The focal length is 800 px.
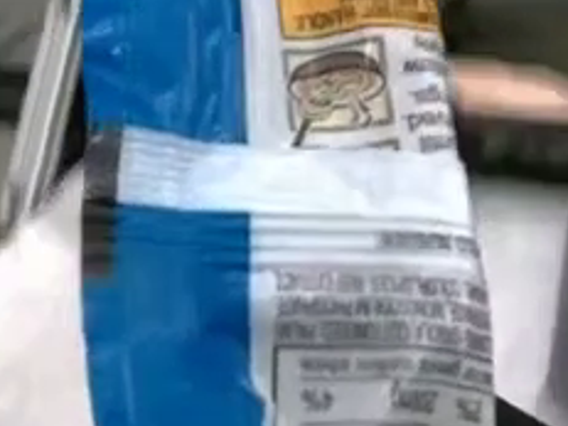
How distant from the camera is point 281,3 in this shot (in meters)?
0.078

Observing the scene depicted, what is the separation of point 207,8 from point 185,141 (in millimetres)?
14

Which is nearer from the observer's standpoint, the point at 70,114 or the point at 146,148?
the point at 146,148

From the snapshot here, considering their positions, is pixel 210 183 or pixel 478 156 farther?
pixel 478 156

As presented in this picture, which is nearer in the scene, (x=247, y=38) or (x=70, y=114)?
(x=247, y=38)

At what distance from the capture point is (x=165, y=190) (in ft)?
0.220

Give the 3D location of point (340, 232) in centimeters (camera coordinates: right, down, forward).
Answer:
(0.5, 0.2, 6.8)

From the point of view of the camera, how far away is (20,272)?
0.382 metres

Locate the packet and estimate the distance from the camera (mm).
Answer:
(281, 284), 65 mm

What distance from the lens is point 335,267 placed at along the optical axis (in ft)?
0.219

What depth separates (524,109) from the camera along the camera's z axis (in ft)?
1.710

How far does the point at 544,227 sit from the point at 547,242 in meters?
0.014

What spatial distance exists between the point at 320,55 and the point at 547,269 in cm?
33.9

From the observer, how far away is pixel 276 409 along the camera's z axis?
0.062 meters

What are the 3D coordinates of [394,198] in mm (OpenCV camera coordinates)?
(9, -1, 70)

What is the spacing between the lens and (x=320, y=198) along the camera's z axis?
0.227 ft

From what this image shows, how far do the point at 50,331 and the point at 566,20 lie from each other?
2.796 metres

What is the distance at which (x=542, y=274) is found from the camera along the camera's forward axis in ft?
1.263
